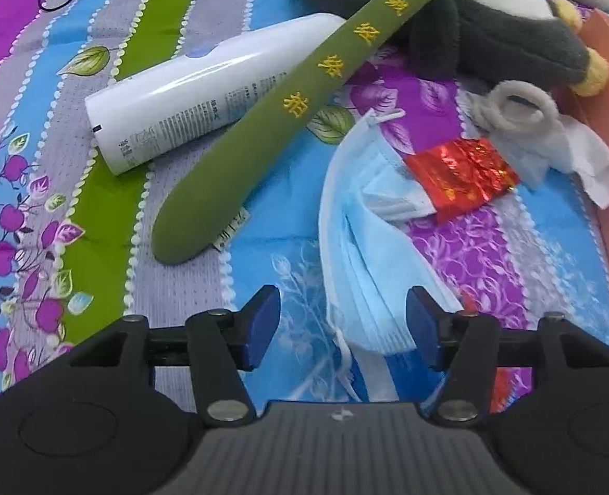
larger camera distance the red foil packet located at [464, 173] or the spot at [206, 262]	the red foil packet located at [464, 173]
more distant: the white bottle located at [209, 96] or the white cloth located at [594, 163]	the white cloth
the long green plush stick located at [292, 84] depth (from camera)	22.5 centimetres
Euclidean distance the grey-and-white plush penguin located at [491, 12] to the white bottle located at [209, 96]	24.5 centimetres
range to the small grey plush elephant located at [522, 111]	29.3 centimetres
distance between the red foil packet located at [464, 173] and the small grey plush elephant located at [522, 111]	9.9 centimetres
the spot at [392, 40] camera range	31.4 centimetres
